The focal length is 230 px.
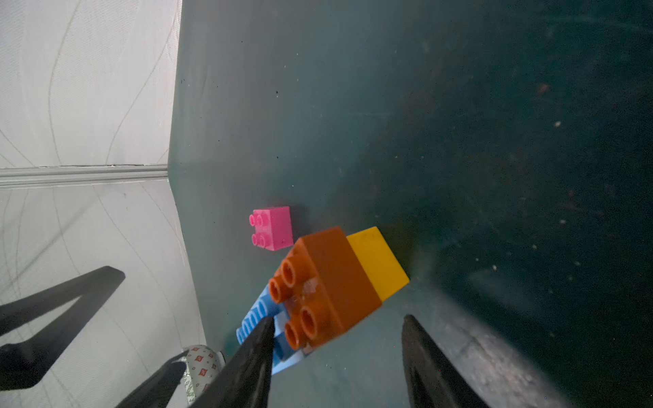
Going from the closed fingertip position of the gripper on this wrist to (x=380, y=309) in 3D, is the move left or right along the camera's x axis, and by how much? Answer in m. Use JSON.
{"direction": "right", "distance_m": 0.028}

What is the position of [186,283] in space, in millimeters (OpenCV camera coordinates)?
(-421, 226, 666)

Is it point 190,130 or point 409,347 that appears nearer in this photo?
point 409,347

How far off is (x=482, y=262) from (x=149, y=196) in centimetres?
86.5

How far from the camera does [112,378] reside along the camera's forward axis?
513 mm

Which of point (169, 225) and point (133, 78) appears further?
point (169, 225)

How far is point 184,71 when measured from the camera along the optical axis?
431mm

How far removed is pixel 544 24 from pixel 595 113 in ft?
0.100

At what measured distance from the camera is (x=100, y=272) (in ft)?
0.533

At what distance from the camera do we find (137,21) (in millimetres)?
422

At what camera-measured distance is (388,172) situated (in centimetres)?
12.0

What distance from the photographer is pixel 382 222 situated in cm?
12.6

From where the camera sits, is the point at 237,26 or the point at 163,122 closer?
the point at 237,26

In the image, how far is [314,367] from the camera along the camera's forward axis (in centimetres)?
19.2

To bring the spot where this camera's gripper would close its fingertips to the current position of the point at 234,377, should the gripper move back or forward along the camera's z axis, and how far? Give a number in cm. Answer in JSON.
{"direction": "back", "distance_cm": 3.1}

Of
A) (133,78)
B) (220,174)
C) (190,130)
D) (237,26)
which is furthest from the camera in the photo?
(133,78)

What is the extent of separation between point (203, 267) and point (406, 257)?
1.563ft

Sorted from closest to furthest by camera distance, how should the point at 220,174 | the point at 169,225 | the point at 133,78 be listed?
the point at 220,174, the point at 133,78, the point at 169,225

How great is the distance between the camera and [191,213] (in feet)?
1.672

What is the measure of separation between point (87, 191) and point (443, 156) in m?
0.881

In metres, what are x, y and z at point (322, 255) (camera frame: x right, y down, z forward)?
(-0.003, 0.019, 0.086)

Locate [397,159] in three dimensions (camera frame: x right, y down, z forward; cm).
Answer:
(3.3, -1.9, 11.6)

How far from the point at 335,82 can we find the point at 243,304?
0.940 ft

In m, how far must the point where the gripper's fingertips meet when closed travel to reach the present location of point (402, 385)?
0.067

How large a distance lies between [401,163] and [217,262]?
376mm

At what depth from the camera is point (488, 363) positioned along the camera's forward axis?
9.4 cm

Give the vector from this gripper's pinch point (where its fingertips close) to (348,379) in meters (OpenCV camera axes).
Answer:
(0.012, 0.067, 0.065)
